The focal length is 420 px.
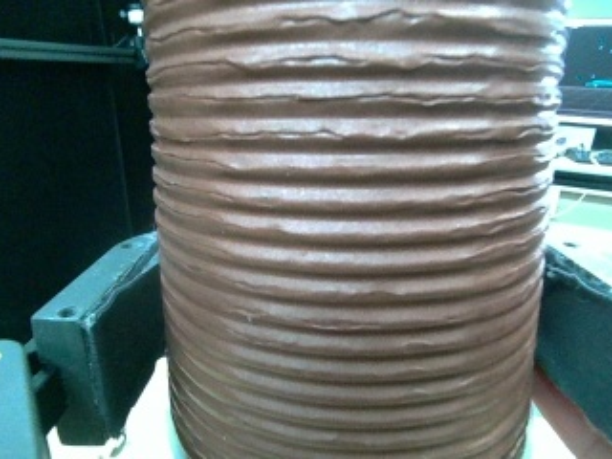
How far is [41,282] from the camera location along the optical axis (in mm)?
1066

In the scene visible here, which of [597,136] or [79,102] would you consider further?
[597,136]

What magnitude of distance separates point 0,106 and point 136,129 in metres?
0.38

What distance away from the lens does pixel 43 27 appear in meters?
1.00

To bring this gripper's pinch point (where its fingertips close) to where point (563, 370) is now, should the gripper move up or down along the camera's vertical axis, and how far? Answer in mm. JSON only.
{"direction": "down", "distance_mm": 18}

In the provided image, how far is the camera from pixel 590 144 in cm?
151.0

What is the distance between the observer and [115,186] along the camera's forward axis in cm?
123.8

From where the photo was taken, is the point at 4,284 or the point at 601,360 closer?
the point at 601,360

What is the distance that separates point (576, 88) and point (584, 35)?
177 millimetres

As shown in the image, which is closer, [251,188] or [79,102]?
[251,188]

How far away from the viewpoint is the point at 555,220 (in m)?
1.30

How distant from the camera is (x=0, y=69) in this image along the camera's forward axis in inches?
36.52

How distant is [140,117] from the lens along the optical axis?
4.210ft

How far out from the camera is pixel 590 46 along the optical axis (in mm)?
1429

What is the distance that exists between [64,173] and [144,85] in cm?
37.8

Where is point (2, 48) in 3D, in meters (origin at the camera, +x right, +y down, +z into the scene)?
(-0.675, -0.403, 0.921)

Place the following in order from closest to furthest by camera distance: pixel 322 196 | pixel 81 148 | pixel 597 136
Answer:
pixel 322 196 < pixel 81 148 < pixel 597 136

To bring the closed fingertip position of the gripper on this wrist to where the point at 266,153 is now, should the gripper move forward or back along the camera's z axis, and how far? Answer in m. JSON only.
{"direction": "back", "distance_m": 0.059}

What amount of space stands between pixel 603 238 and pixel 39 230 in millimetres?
1597

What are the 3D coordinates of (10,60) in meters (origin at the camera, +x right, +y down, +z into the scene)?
(-0.675, -0.387, 0.944)

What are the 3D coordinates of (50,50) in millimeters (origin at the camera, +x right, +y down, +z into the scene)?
(-628, -440, 1017)

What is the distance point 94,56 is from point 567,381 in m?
1.31

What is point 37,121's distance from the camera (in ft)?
3.33

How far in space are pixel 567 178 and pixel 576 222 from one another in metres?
0.41

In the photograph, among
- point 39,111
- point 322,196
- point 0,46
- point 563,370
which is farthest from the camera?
point 39,111

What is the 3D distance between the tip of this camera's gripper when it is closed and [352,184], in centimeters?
6.2

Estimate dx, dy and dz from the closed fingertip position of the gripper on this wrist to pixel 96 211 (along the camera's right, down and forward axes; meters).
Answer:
(-0.610, -0.061, 1.077)
